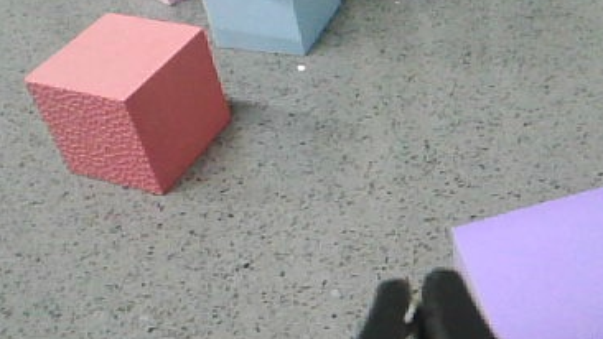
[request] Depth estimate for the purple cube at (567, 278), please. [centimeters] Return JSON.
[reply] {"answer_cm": 26.2}
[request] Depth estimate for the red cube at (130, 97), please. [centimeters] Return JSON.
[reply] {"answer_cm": 36.8}
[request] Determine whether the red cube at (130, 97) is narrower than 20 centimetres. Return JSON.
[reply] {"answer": true}
